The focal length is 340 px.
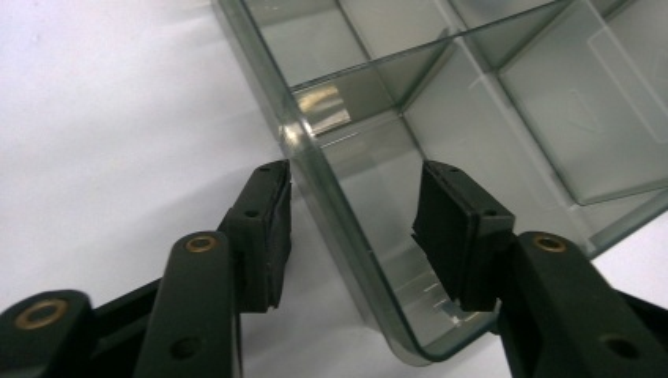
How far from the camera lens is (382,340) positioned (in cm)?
10.5

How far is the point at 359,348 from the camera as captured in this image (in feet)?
0.339

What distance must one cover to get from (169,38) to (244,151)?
5.0 cm

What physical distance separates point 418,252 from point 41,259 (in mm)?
111

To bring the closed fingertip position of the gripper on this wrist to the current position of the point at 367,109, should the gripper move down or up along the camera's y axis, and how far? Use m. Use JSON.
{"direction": "up", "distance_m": 0.028}

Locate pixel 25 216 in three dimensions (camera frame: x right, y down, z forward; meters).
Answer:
(-0.087, 0.008, 0.096)

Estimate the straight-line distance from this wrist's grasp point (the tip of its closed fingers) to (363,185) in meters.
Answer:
0.006

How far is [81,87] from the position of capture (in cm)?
10.8

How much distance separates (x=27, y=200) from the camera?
9.7 cm

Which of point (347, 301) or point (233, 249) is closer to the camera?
point (233, 249)

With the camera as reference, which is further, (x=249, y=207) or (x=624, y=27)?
(x=624, y=27)

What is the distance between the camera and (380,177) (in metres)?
0.119

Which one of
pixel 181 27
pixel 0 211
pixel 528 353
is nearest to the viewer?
pixel 528 353

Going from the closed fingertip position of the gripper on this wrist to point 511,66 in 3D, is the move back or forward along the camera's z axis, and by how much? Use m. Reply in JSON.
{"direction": "forward", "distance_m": 0.020}

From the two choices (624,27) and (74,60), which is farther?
(624,27)

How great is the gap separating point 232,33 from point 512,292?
120 mm

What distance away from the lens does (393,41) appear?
13.5 centimetres

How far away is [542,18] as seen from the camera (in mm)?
104

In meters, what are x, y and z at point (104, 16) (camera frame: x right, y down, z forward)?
(-0.079, -0.059, 0.116)

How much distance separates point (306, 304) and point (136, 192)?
6.2cm

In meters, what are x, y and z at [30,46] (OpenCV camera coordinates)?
(-0.097, -0.046, 0.109)

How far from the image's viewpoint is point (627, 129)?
104 mm

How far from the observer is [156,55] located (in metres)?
0.116

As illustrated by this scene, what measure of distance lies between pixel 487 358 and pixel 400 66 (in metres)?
0.095

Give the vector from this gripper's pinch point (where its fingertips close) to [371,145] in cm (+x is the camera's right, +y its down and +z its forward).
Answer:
(0.3, -1.7, 1.0)

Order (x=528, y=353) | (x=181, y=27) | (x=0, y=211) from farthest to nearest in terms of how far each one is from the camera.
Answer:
(x=181, y=27) > (x=0, y=211) > (x=528, y=353)

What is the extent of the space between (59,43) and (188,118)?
0.048m
